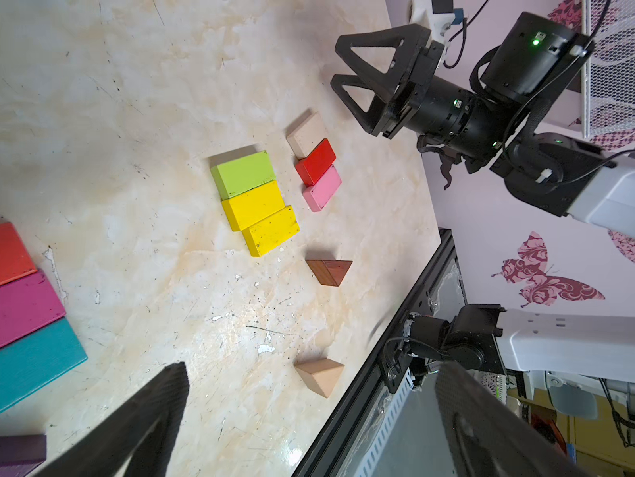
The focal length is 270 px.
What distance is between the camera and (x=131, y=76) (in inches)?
7.75

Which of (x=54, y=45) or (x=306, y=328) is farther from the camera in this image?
(x=306, y=328)

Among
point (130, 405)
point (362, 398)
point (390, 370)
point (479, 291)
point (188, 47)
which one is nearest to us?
point (130, 405)

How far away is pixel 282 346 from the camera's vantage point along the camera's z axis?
0.30 m

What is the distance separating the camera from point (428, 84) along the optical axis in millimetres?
259

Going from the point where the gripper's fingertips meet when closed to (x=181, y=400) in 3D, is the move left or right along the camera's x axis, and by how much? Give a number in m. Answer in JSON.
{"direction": "left", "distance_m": 0.046}

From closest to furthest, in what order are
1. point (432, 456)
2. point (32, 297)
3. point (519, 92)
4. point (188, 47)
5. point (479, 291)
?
point (32, 297) < point (188, 47) < point (519, 92) < point (432, 456) < point (479, 291)

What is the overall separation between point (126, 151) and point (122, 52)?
0.07 metres

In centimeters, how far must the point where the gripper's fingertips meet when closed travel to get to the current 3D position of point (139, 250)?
17.1

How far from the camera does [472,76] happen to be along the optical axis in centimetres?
27.5

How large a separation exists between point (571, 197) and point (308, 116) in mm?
288

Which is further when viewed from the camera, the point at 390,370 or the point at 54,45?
the point at 390,370

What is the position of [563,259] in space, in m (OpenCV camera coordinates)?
(0.528, 0.041, 0.591)

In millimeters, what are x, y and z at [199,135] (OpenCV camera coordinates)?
(-107, -88, 235)

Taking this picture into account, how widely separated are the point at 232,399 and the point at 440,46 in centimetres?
37.2

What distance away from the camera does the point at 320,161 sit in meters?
0.33

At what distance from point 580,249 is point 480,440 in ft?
2.29

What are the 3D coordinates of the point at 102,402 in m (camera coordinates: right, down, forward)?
(-0.147, 0.105, 0.180)

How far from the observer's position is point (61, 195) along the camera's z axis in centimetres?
16.7

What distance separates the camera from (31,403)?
15.6 cm

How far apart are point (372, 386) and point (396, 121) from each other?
35.2 centimetres

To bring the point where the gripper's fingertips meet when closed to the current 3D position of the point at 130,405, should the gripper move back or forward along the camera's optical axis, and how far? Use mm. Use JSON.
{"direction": "back", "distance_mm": 24}

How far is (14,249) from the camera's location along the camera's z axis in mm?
142

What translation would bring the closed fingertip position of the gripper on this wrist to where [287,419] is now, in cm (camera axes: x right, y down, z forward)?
(-3.0, 13.8, 20.0)

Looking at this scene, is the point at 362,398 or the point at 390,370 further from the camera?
the point at 390,370

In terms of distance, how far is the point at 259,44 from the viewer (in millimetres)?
286

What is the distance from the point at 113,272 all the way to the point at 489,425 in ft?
0.73
